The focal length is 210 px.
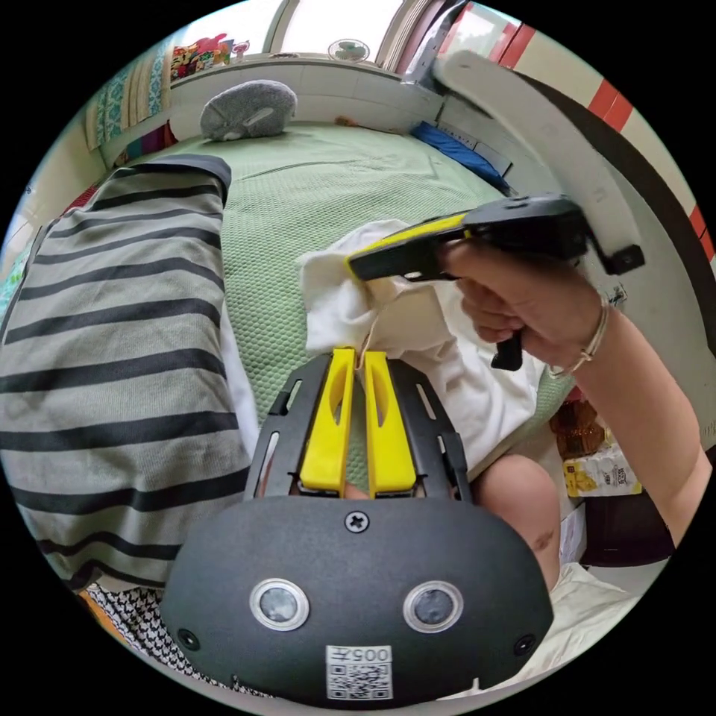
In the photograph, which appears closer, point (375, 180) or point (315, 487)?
point (315, 487)

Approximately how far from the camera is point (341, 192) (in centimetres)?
33.2

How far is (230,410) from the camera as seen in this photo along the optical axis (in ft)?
0.40

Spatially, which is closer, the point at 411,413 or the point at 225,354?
the point at 411,413

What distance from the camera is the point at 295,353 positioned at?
220 millimetres

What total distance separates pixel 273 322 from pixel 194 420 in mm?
156

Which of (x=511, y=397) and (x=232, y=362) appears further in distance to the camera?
(x=511, y=397)

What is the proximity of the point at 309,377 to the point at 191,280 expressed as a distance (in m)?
0.11

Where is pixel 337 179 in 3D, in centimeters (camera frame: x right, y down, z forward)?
(-5.5, -41.4, 35.8)

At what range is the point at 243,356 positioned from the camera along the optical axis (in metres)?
0.20

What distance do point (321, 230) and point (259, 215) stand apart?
0.363 ft

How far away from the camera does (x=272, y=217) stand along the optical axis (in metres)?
0.27

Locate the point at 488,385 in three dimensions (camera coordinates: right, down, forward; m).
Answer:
(0.171, 0.028, 0.252)

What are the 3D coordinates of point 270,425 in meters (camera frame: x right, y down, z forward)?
(-0.037, 0.024, 0.078)

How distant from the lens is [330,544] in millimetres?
42

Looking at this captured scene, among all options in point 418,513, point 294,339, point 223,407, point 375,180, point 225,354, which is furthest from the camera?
point 375,180

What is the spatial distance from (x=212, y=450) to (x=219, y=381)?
0.04m

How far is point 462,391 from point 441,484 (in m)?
0.20

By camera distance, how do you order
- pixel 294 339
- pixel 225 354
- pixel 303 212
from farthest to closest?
pixel 303 212 → pixel 294 339 → pixel 225 354

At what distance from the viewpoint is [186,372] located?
93mm

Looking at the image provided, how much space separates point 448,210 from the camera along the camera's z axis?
0.41 metres

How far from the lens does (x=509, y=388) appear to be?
0.26 m

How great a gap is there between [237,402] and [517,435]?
0.37m
